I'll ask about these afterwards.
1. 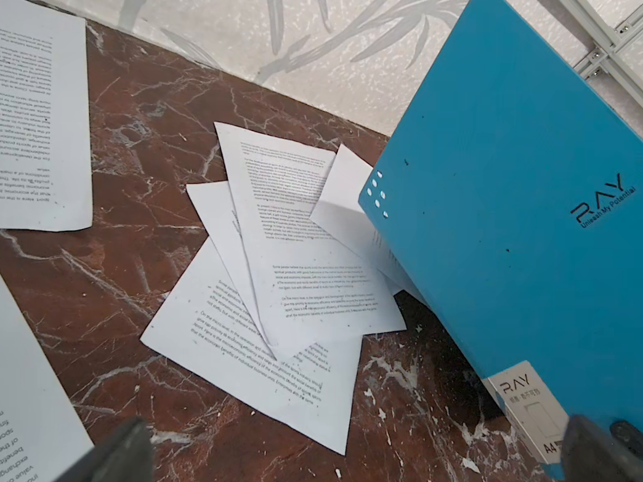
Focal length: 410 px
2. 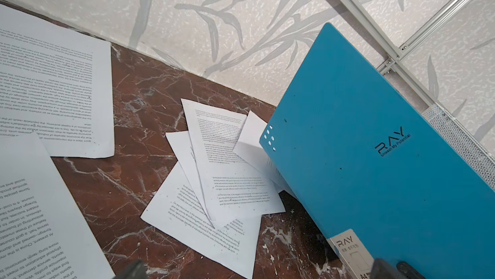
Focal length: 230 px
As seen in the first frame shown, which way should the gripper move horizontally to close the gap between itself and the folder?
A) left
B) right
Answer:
B
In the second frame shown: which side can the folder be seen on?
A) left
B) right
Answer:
B
